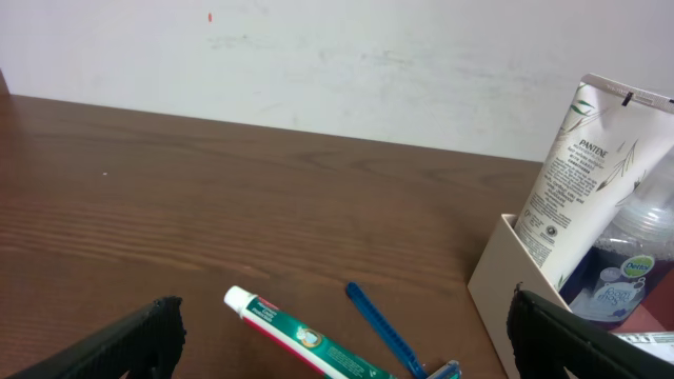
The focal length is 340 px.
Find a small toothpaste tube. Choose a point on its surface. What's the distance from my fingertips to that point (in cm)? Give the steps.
Where the fingertips would meet: pixel (336, 311), depth: about 9.5 cm
Small toothpaste tube: pixel (331, 359), depth: about 24.7 cm
Ahead = object depth - fingertip depth = 24.7 - 9.5 = 15.2 cm
Right of the fingertips: about -0.5 cm
Down from the fingertips: about 8.9 cm
Total distance = sqrt(ahead^2 + right^2 + down^2) = sqrt(15.2^2 + (-0.5)^2 + 8.9^2) = 17.6 cm
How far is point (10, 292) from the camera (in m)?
0.273
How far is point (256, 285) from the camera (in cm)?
31.1
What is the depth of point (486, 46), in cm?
53.4
